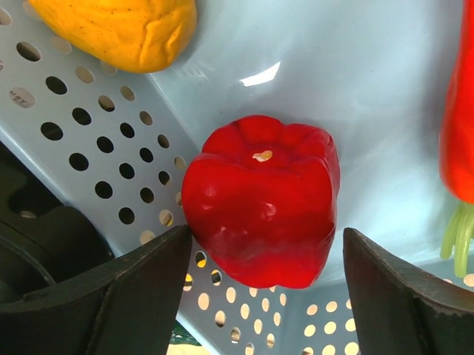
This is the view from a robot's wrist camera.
### Are my finger tips less than 2 inches off from the red pepper at (261, 179)?
Yep.

